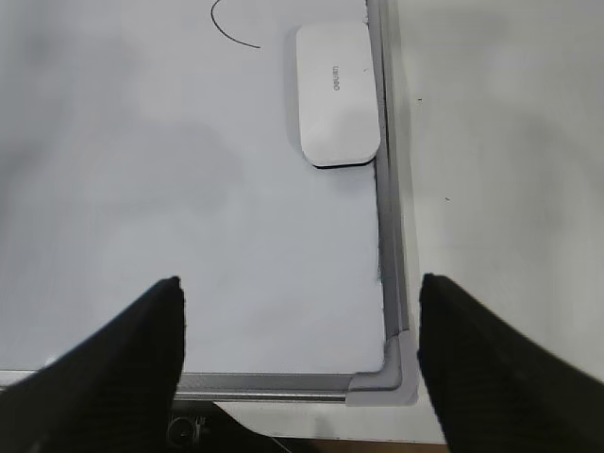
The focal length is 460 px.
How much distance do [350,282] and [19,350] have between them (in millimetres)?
246

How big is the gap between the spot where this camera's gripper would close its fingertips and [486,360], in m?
0.05

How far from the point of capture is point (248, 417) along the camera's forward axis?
1.047 feet

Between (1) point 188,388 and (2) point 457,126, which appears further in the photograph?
(2) point 457,126

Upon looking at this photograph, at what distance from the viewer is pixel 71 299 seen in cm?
35.0

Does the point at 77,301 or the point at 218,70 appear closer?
the point at 77,301

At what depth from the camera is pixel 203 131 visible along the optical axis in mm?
391

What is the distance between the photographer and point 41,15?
0.45 m

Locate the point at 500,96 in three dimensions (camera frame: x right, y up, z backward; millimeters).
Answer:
(163, 93, -387)

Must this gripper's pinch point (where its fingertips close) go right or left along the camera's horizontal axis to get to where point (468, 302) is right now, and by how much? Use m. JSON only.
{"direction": "right", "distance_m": 0.037}

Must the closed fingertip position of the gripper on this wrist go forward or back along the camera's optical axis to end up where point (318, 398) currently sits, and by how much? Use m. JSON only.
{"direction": "forward", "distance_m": 0.183}

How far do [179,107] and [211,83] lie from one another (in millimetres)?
35

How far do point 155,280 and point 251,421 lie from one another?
0.12 meters

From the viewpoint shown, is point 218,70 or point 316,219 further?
point 218,70

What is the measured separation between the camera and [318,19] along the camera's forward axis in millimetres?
420

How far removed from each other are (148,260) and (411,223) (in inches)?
8.01

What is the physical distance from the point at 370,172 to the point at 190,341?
0.18 m

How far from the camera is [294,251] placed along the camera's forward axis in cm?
34.8

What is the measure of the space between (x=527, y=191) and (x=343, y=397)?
0.21 metres

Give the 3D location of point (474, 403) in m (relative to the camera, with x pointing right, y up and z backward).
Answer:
(0.032, -0.036, -0.087)

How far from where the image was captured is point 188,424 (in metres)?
0.32

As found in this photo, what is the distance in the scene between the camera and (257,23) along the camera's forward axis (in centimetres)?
42.5

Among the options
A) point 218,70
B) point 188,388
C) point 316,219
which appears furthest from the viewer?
point 218,70

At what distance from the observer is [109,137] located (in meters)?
0.40

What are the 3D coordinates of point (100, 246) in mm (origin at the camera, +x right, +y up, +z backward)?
(-159, -29, -363)

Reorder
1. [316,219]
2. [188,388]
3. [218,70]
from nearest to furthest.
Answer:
[188,388]
[316,219]
[218,70]

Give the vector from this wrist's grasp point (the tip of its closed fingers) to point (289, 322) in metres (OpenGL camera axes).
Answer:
(-0.009, -0.055, -0.209)
